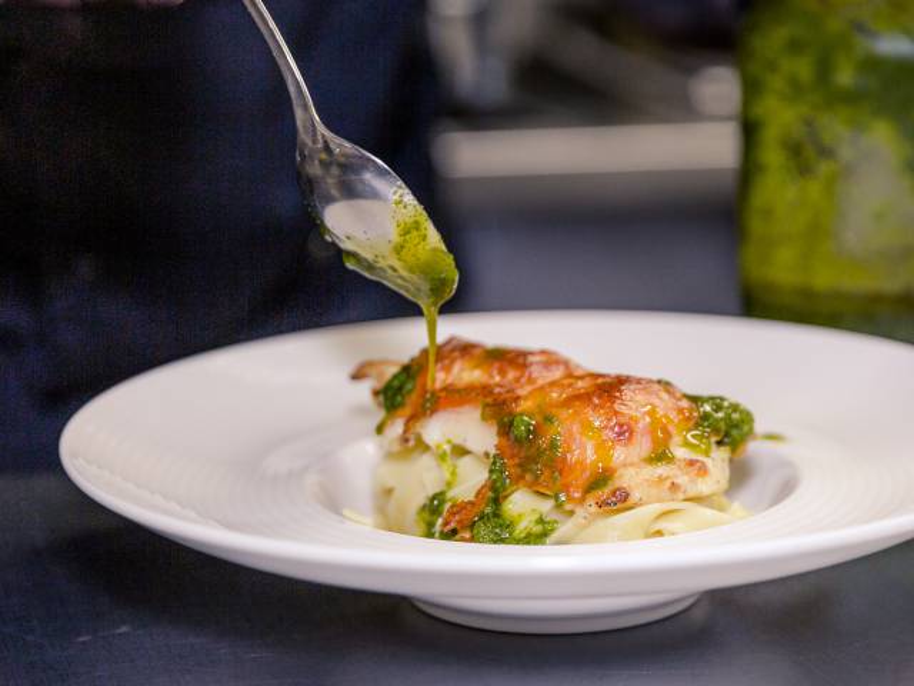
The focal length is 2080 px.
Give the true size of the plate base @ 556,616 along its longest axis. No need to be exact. I'd put the plate base @ 556,616 at 9 centimeters.
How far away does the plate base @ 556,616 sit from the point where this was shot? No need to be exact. It's about 67 centimeters away.
